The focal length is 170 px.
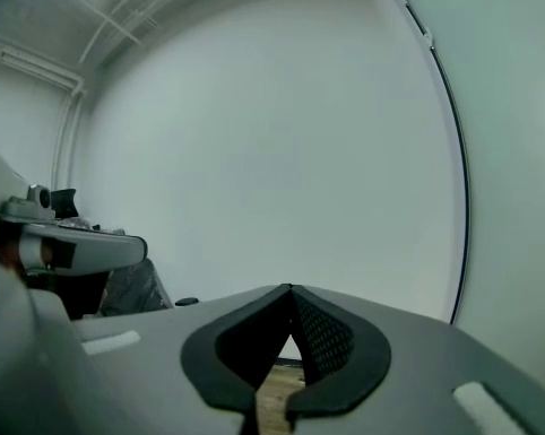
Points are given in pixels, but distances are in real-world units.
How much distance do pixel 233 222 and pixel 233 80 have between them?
838mm

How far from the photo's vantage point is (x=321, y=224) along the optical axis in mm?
727

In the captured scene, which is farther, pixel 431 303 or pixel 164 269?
pixel 164 269

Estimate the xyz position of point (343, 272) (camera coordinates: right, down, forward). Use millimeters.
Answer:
(309, 251, 706)

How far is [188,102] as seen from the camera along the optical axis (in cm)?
96.5

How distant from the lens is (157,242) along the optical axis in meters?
1.11

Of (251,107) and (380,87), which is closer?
(380,87)

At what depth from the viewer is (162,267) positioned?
3.671ft

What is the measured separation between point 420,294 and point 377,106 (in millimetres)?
857

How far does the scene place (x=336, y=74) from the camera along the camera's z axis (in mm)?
637

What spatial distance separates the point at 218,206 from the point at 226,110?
1.806 feet

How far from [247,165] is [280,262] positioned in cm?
51.0

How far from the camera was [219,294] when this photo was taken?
0.96m

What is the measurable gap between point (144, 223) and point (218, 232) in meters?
0.71

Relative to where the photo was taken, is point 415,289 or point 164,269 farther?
point 164,269

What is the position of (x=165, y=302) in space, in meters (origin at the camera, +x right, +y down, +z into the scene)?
(-0.774, 0.611, 1.093)

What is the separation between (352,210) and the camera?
26.22 inches

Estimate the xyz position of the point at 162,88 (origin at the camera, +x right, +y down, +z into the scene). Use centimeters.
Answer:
(-92.5, -100.9, 106.0)

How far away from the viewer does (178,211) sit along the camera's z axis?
1.02 metres

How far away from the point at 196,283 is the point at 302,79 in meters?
1.31

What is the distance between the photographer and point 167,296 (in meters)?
1.14
